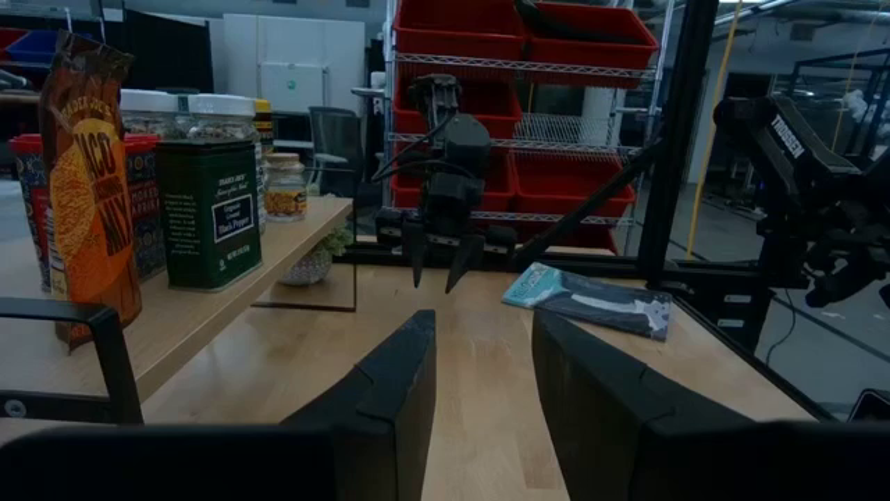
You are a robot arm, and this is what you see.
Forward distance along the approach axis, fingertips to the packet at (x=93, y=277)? 7.7 cm or so.
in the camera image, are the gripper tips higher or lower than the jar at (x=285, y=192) In the camera image, the gripper tips appear lower than the jar at (x=285, y=192).
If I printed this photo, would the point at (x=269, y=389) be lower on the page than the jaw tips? Yes.
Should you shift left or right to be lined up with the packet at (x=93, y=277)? Confirmed: left.
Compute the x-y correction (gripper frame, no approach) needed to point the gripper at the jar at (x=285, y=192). Move the gripper 15.8 cm to the left and 3.0 cm down.
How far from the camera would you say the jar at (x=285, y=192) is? Around 40.4 cm.
